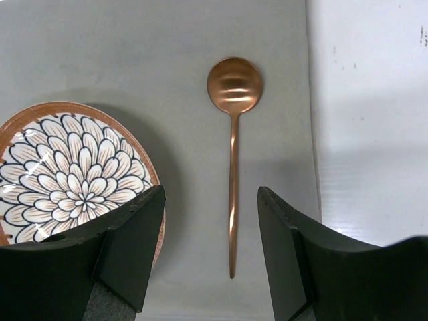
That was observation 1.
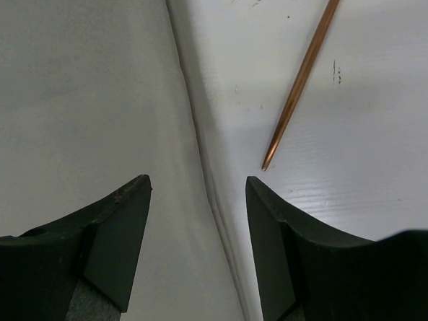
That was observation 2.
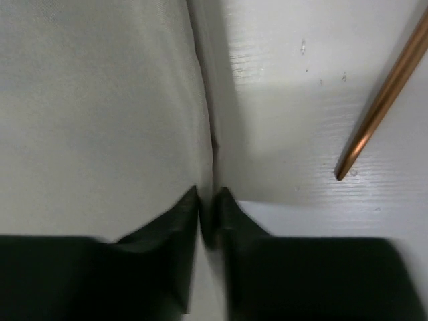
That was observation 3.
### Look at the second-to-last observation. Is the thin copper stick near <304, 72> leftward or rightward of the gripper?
right

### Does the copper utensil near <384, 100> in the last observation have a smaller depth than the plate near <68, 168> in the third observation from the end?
yes

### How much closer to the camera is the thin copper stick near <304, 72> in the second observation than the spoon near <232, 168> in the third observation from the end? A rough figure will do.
2 inches

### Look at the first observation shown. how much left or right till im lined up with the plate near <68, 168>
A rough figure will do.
left 6 inches

